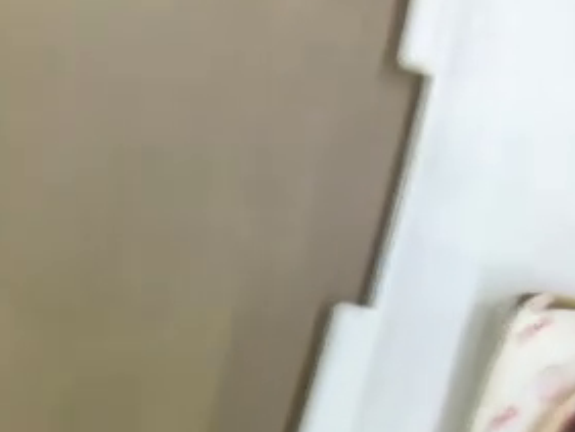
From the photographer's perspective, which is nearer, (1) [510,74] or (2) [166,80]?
(2) [166,80]

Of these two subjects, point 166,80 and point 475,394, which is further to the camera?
point 475,394

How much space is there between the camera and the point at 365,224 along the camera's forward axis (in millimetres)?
319

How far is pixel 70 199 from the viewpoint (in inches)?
11.58

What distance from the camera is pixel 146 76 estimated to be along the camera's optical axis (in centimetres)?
30.0

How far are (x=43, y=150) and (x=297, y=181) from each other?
4.14 inches

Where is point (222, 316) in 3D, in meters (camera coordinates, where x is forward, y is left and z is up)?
(0.307, 0.027, -0.042)

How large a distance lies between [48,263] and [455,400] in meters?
0.187

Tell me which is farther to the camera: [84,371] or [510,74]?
[510,74]

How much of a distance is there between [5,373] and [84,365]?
0.034 m

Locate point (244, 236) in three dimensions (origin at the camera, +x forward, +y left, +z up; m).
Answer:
(0.309, 0.018, -0.008)

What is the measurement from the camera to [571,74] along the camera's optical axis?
33.3cm

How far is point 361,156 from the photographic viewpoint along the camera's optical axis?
1.043 feet

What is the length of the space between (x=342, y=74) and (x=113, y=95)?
96 mm

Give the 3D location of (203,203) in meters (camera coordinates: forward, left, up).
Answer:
(0.305, 0.034, 0.005)

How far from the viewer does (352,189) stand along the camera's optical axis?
31.8cm

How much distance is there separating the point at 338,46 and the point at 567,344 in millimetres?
167

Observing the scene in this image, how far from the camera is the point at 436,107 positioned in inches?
12.28

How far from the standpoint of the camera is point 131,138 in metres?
0.299

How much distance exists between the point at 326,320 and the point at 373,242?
1.53 inches

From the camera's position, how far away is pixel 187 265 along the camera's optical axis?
30.4cm
